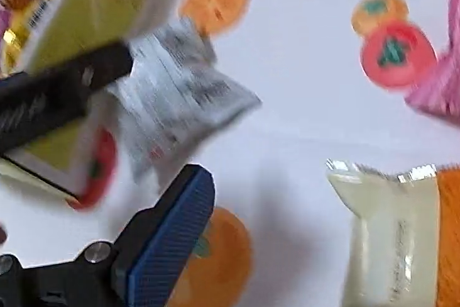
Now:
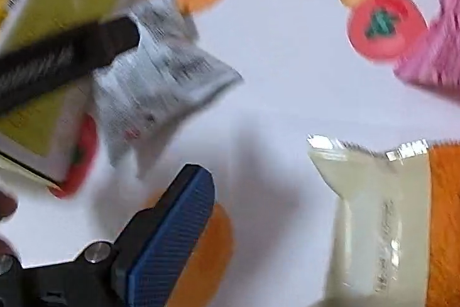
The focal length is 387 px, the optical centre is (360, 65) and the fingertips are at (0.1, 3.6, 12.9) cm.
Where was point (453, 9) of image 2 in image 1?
out of view
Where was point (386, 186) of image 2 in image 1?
[398, 207]
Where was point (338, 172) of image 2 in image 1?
[355, 194]
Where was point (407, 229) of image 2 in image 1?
[419, 246]
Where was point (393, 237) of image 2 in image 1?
[406, 253]
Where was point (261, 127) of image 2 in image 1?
[279, 148]
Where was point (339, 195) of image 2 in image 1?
[356, 215]
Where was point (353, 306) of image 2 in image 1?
out of view
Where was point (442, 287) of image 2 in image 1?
[449, 297]
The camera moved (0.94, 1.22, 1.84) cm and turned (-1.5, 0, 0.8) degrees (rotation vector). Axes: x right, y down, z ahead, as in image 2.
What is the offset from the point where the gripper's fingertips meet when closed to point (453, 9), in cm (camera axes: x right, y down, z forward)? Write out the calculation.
Match in image 1: out of view, so can't triangulate
Depth ≈ 21.3 cm
Right of the camera = (x − centre x) × depth ÷ focal length = (453 − 360) × 21.3 ÷ 387 = 5.1 cm
Down from the camera = (y − centre y) × depth ÷ focal length = (9 − 65) × 21.3 ÷ 387 = -3.1 cm
From the fingertips = (right, down, depth) − fingertips = (5.1, -3.1, 21.3) − (0.1, 3.6, 12.9) = (5.0, -6.7, 8.4) cm
Is that point where the fingertips would close? no
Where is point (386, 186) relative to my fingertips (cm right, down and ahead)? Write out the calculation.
Match in image 1: (398, 207)
Lens distortion: too large to triangulate
Depth ≈ 17.3 cm
Right of the camera ≈ 1.2 cm
Down from the camera ≈ 5.6 cm
From the fingertips = (right, down, depth) − fingertips = (1.2, 5.6, 17.3) − (0.1, 3.6, 12.9) = (1.1, 2.0, 4.4) cm
Is that point where the fingertips would close? no
